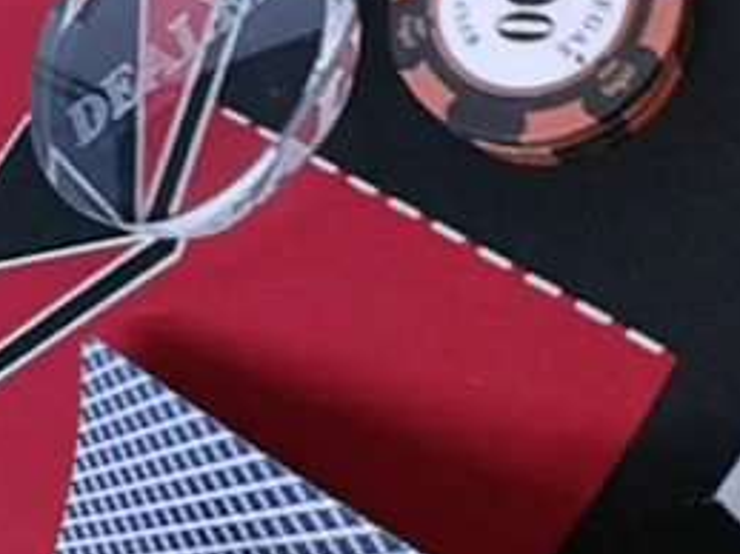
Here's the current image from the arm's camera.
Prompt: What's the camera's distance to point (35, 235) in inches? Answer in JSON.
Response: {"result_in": 6.5}

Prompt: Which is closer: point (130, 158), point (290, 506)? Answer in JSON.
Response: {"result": "point (290, 506)"}

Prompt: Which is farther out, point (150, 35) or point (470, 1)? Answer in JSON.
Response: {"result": "point (150, 35)"}

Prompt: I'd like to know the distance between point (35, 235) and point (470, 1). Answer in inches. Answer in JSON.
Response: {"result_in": 3.5}

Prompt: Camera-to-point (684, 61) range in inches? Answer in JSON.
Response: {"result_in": 4.6}

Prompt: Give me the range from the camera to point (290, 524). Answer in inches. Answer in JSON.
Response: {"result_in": 4.9}

